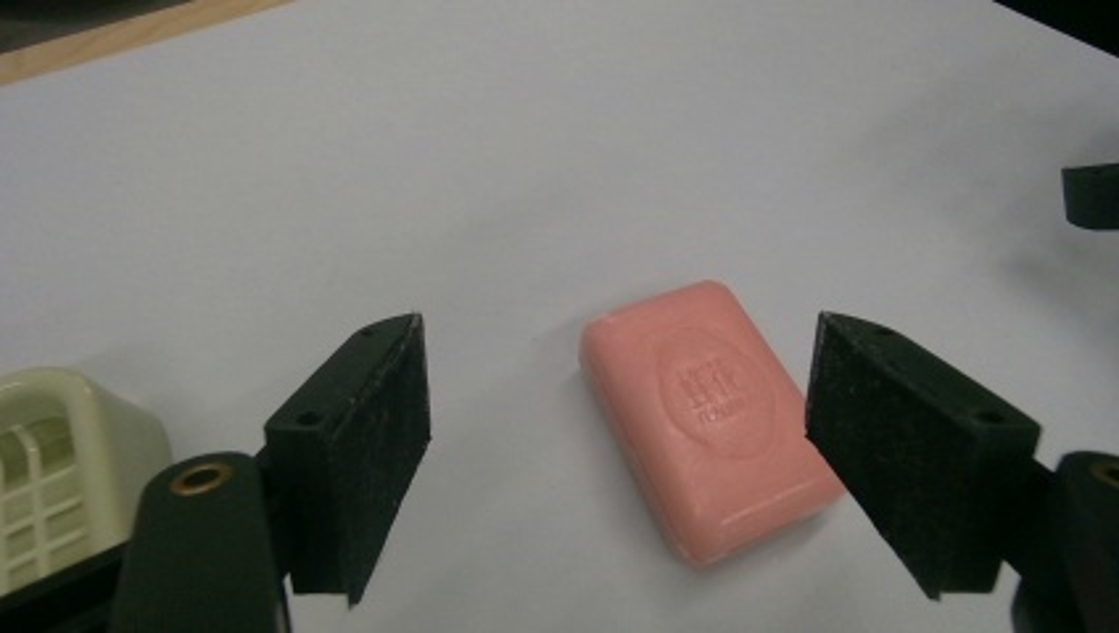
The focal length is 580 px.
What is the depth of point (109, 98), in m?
0.27
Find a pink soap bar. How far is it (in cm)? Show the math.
Location: (700, 399)
Edge pixels: (651, 298), (766, 533)
Apparent size = √((766 - 651)² + (533 - 298)²) = 262 px
True size ≈ 7.4 cm
Depth = focal length · true size / apparent size = 580 · 7.4 / 262 = 16.4 cm
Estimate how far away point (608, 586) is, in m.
0.16
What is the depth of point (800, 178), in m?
0.25
